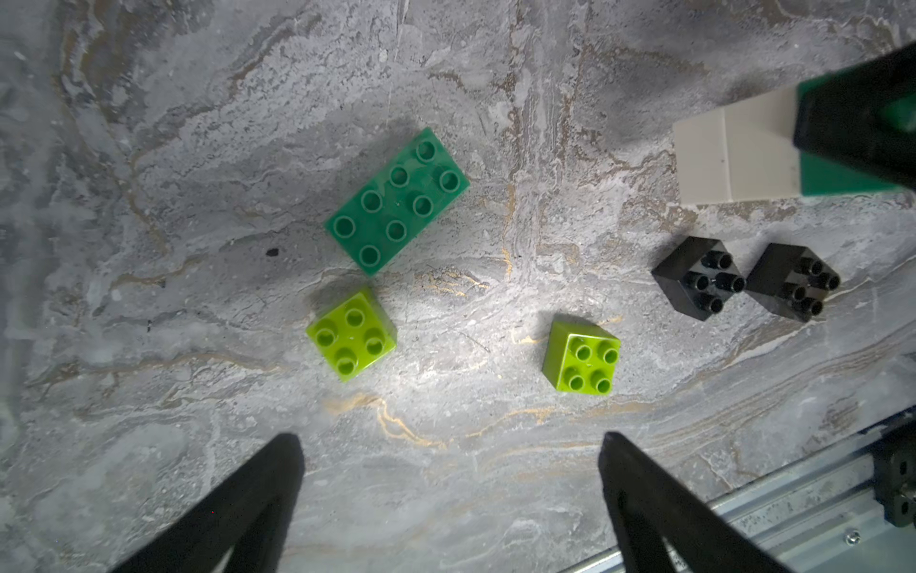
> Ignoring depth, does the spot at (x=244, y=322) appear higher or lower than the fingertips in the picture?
higher
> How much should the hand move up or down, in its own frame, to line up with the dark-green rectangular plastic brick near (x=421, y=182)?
up: 57 mm
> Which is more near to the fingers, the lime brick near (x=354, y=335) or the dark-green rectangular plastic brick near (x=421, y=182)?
the lime brick
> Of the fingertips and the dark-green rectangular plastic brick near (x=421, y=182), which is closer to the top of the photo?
the dark-green rectangular plastic brick near (x=421, y=182)
